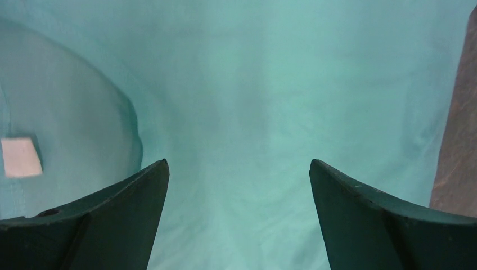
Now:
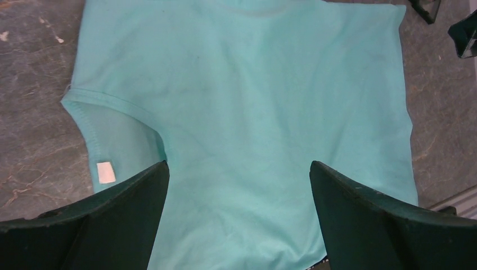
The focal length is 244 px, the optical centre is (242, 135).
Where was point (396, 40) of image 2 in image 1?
[461, 39]
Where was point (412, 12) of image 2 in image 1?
out of view
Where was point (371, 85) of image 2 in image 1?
[421, 90]
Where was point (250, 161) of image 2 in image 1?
[263, 166]
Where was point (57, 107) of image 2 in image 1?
out of view
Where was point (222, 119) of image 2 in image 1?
[239, 98]
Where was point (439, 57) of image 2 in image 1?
out of view
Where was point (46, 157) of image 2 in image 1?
out of view
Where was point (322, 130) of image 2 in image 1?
[357, 137]
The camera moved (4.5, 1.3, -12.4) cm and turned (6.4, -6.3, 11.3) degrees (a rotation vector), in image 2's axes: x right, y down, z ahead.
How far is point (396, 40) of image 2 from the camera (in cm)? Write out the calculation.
Same point in image 1: (461, 39)
Lens distortion: small
Without the rotation = (461, 39) rotated by (-6.4, 6.3, -11.3) degrees = (479, 15)
Shift in x = 479 - 396 = 83 px
Pixels from centre = 479 - 242 = 237 px
Depth = (focal length * move right - pixels from centre * move ahead) / shift = (244 * 4.5 - 237 * (-12.4)) / 83 = (1098 - (-2938.8)) / 83 = 4036.8 / 83 = 48.6 cm
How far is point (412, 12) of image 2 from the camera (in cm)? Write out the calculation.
Same point in image 1: out of view, so can't triangulate
Depth by eye ≈ 51.3 cm
